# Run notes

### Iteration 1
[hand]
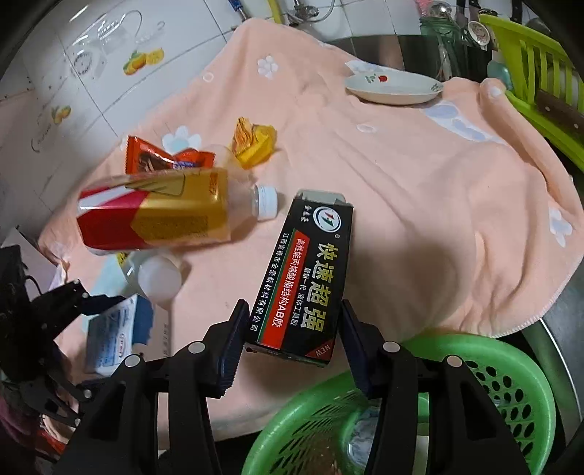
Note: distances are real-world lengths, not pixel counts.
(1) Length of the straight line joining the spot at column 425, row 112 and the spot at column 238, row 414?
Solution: 41.4 cm

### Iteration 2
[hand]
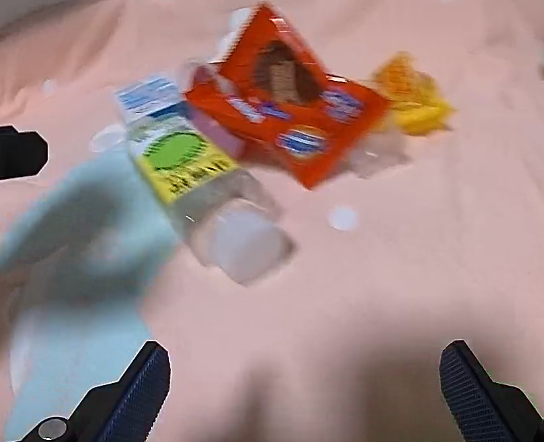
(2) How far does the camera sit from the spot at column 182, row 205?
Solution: 23.5 cm
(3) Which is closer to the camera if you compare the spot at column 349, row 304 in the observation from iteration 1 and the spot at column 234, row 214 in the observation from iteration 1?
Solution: the spot at column 349, row 304 in the observation from iteration 1

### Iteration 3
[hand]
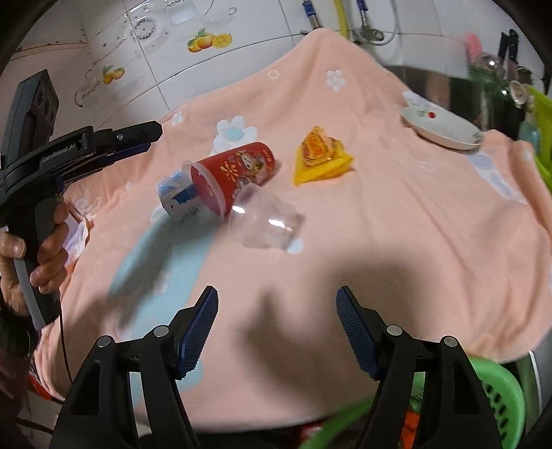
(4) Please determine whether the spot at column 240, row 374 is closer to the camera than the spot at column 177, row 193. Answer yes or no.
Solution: yes

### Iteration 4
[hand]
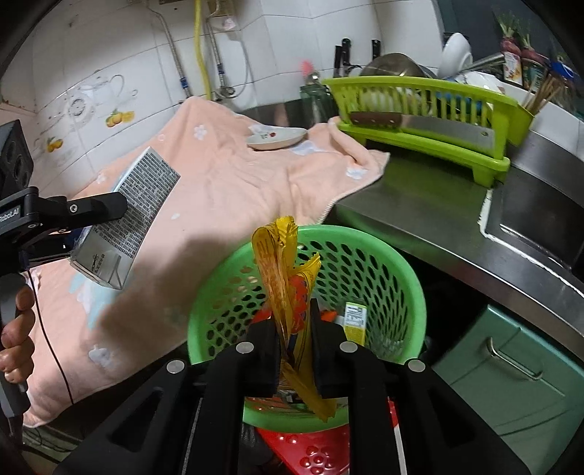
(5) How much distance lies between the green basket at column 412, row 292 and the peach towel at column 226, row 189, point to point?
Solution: 35.7 cm
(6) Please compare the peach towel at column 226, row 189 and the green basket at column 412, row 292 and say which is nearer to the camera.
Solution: the green basket
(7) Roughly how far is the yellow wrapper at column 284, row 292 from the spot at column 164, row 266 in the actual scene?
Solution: 24.2 cm
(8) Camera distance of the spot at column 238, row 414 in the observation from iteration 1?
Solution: 12.6 cm
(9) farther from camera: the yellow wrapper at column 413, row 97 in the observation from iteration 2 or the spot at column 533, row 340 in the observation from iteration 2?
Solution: the yellow wrapper at column 413, row 97 in the observation from iteration 2
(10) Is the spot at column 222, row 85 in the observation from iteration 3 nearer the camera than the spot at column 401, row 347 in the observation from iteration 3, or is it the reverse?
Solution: the spot at column 401, row 347 in the observation from iteration 3
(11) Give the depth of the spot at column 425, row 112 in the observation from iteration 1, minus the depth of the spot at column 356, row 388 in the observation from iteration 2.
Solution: 6.3 cm
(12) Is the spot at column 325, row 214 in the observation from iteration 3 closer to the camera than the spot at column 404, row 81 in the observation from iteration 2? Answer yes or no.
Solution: yes
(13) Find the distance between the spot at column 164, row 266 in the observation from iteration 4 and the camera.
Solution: 27.5 cm
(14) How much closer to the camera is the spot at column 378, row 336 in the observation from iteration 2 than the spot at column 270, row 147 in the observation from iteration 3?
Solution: 19.2 cm
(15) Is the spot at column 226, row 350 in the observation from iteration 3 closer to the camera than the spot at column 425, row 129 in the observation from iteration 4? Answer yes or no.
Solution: yes
